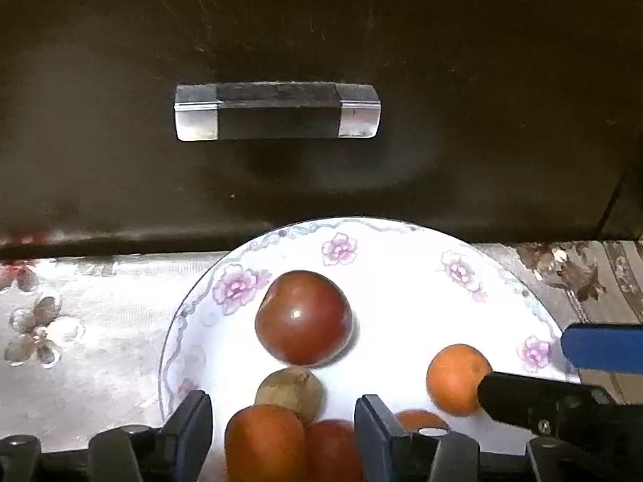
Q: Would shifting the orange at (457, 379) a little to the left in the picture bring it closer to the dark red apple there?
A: Yes.
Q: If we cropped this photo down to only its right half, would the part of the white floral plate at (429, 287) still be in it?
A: Yes.
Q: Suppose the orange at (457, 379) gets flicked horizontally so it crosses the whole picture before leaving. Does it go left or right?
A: Left.
